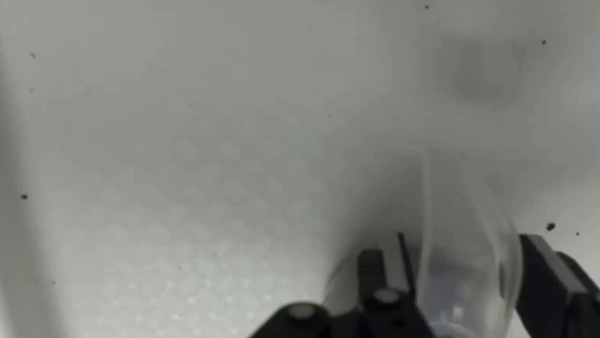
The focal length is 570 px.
From the camera's point of view, is the surface at [342, 140] more than 50cm away? -> nope
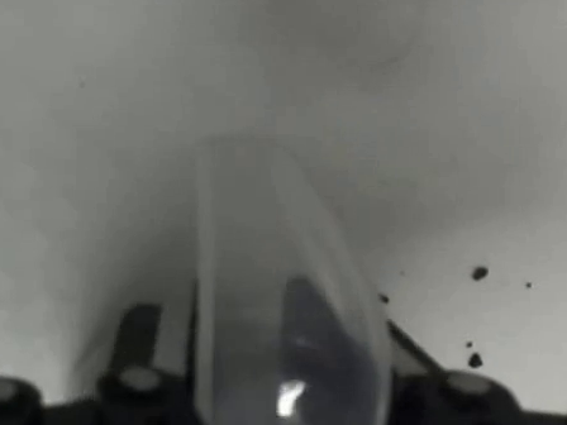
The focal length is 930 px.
From the camera's point of view, is the surface at [495, 281] more than 50cm away? -> nope
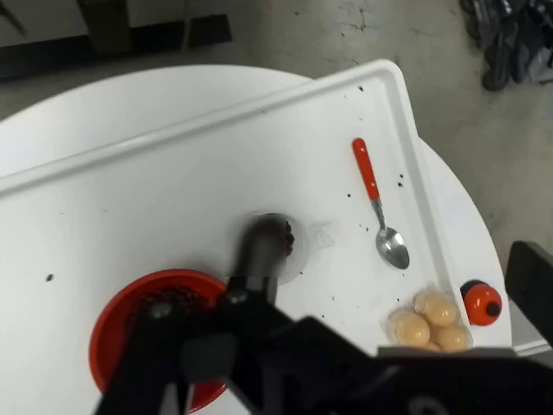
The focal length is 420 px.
From the camera's point of view, is the surface at [69, 56] more than 170cm away? -> nope
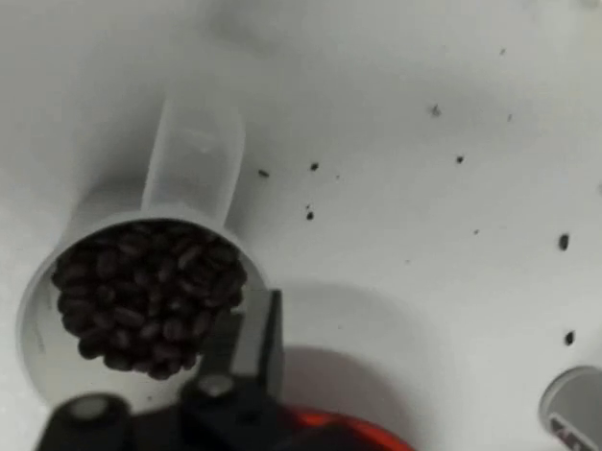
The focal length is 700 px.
From the camera's point of view, is the surface at [106, 60] more than 43cm away? -> nope
